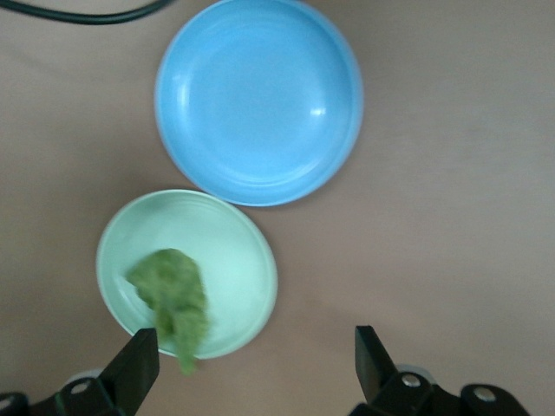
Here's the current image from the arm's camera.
Operator: The mint green plate @ x=238, y=250: left or right of the hand? Tell me briefly.
Robot: I'm going with left.
Operator: Along the approach direction, how far must the gripper still advance to reach the mint green plate @ x=238, y=250? Tell me briefly.
Robot: Around 20.3 centimeters forward.
Operator: Teleop check — nudging the hand 10 centimeters forward, would it still be short of the dark green lettuce @ x=173, y=299? Return a boolean.
Robot: true
Operator: What lateral offset separates the dark green lettuce @ x=173, y=299 from the gripper's fingertips? Tell me briefly.
Robot: Roughly 10.5 centimeters to the left.
